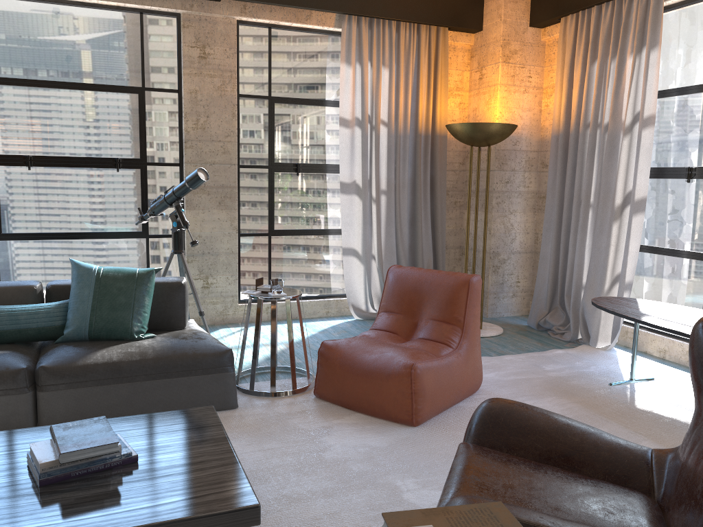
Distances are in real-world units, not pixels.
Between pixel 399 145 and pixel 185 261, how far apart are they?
2.35 m

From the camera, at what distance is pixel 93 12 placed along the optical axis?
16.2 feet

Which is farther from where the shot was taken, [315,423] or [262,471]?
[315,423]

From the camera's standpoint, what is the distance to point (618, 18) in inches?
191

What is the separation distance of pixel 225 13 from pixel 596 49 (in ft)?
10.3

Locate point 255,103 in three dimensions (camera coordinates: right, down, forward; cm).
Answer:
(-87, -144, 550)

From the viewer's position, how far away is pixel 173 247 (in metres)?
4.73

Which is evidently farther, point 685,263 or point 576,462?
point 685,263

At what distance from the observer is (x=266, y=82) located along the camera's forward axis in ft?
18.1

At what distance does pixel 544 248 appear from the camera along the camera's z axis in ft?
18.7

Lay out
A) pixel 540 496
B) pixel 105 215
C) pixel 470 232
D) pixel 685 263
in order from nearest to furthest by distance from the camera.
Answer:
1. pixel 540 496
2. pixel 685 263
3. pixel 105 215
4. pixel 470 232

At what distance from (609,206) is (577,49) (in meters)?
1.46

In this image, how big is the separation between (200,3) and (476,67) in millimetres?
2698

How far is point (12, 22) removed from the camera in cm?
472

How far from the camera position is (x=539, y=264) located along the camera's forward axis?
5732 mm

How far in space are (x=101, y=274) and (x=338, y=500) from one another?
6.53 ft

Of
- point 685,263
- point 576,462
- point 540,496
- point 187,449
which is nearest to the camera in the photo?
point 540,496

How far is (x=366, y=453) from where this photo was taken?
9.79 feet

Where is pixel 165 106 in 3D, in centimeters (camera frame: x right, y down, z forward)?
(-159, -135, 522)

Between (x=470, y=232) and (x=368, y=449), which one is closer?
(x=368, y=449)

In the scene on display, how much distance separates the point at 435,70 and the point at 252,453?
4288 millimetres

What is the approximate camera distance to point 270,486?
103 inches

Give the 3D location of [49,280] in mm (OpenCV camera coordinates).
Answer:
(-2515, 146, 5064)
